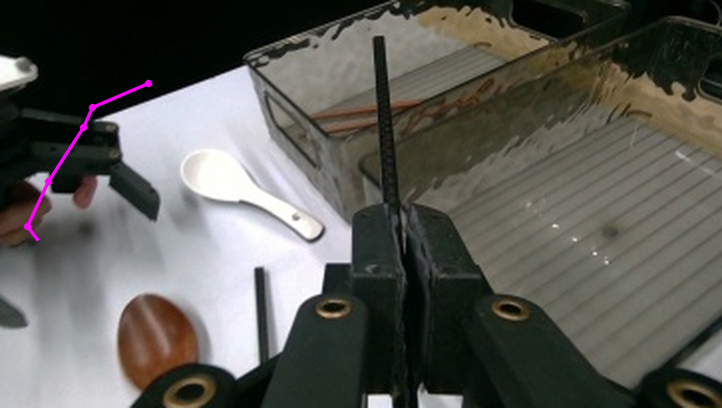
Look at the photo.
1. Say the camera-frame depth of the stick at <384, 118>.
Around 161mm
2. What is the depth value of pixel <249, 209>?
Around 326mm
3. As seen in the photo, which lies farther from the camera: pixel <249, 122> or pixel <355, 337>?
Pixel <249, 122>
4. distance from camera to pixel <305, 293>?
Around 264mm
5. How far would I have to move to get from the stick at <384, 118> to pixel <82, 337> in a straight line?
Around 237mm
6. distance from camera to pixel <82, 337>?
Around 262mm
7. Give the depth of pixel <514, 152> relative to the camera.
Around 299mm
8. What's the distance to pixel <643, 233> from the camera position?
Around 264mm
